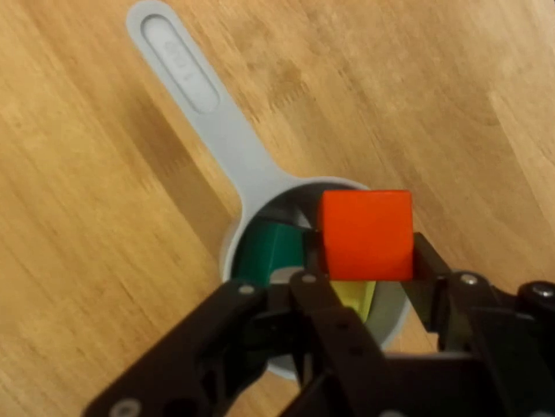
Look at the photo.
[request] Estimate the orange block at (366, 236)'s real width, not how big it looks in the image.
[reply] 1.3 inches.
[request] Tell me: the green block at (272, 248) or the orange block at (366, 236), which is nearer the camera?
[reply] The orange block.
[request] Say how far the yellow block at (355, 295) is from the orange block at (366, 236).
[reply] 1.6 inches.
[request] What distance separates the yellow block at (355, 295) from the camera?
[reply] 7.0 inches.
